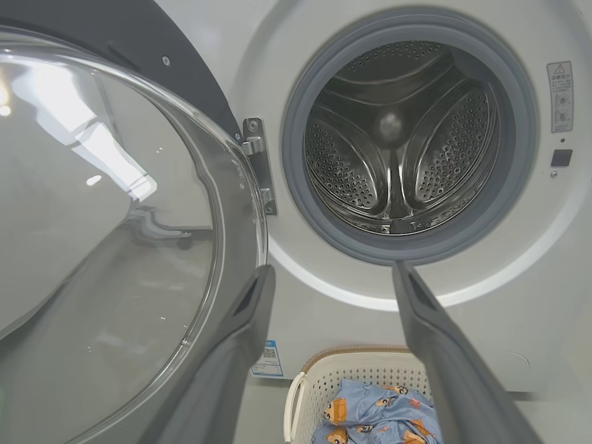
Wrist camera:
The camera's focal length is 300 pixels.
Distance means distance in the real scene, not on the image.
Length of the straight line joining the spot at 571,98 and the spot at 310,328? -> Roughly 50.3 cm in a straight line.
What's the distance to the spot at 349,44 from the camera position? -> About 34.3 cm from the camera.
distance from the spot at 497,288 to the spot at 208,37? -> ~52.5 cm
How far off is the spot at 349,44 from the spot at 292,308? -> ~40.5 cm
